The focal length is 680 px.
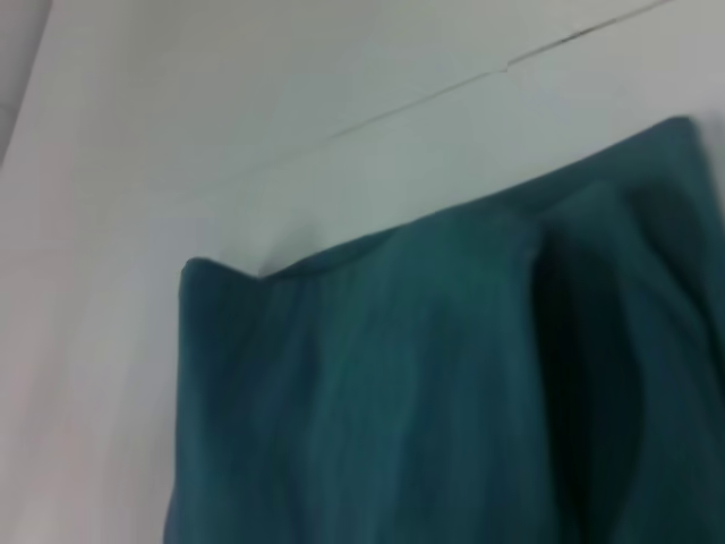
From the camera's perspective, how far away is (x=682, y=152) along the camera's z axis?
0.846ft

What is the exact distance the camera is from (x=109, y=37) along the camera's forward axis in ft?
2.352

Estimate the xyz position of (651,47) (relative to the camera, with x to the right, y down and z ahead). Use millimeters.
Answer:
(117, -95, 288)

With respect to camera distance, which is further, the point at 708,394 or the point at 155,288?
the point at 155,288

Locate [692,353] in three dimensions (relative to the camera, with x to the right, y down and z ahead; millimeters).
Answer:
(104, 25, 223)

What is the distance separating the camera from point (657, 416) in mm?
218

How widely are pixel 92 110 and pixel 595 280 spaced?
58.0 cm

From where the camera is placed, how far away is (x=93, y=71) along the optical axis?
2.336 ft

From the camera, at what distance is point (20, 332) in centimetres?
60.4

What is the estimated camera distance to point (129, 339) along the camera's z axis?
0.479 m

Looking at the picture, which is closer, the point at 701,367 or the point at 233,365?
the point at 701,367

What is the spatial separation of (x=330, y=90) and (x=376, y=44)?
3.9 cm

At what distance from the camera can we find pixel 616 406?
0.228 meters

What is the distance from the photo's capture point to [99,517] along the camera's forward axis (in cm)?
42.8

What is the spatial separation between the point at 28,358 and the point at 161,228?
17.9cm

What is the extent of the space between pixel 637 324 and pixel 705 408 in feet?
0.110

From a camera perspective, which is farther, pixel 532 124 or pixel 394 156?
pixel 394 156

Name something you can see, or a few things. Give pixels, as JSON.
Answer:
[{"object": "shirt", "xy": [385, 387]}]
